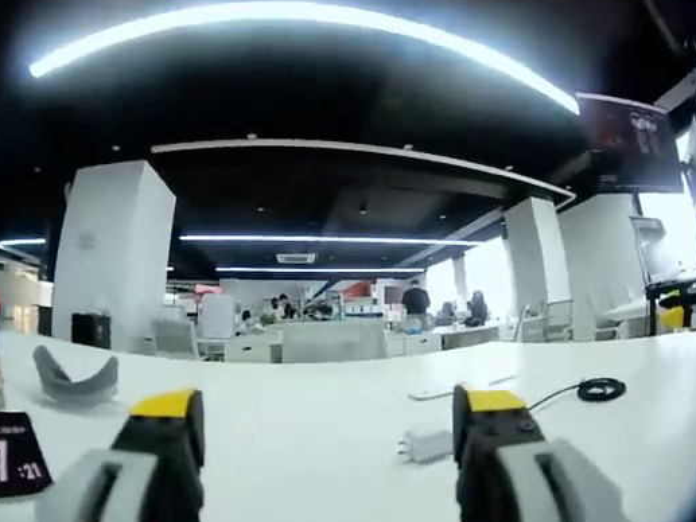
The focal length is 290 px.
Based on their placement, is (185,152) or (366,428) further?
(185,152)

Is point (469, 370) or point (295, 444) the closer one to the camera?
point (295, 444)

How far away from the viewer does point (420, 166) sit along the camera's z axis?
3.45 m

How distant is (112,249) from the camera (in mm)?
2073

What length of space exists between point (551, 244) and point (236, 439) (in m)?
5.12

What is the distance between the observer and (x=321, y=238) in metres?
5.31

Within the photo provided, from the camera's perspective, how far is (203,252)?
16.776 feet

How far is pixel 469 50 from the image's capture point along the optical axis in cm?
150.4

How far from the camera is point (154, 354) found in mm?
2009

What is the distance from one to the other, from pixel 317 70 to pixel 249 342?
240.6cm

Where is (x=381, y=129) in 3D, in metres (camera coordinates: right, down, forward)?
(0.378, -1.388, 2.781)

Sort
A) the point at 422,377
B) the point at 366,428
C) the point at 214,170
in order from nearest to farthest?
the point at 366,428 < the point at 422,377 < the point at 214,170

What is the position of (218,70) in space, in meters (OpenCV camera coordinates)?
(-1.031, -1.589, 1.781)

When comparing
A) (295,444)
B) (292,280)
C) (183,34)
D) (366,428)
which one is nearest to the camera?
(295,444)

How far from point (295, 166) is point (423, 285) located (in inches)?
149.33

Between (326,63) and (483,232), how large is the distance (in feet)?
16.44

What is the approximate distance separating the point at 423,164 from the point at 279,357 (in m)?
2.83

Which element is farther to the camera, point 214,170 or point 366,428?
point 214,170

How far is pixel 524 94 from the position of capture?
2153 mm

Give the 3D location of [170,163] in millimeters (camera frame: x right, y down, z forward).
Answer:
(-2103, -1181, 2770)

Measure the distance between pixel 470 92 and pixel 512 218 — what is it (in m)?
2.98

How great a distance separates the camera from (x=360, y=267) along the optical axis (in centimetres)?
566.8

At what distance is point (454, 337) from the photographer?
301.1 cm
